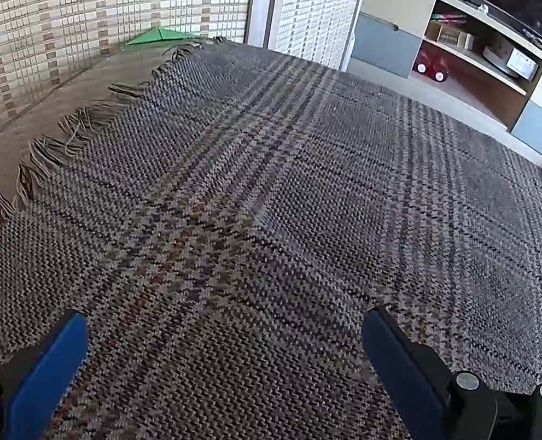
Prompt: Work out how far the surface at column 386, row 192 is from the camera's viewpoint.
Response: 20.9 centimeters

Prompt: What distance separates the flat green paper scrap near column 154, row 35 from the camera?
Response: 30.5 centimeters

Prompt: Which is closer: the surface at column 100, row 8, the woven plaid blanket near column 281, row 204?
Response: The woven plaid blanket near column 281, row 204

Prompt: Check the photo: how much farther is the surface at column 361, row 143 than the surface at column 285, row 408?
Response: 12.2 centimeters

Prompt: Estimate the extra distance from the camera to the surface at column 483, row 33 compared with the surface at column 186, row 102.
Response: 78.1 centimeters

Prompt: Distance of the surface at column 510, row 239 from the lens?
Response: 20.7 centimeters

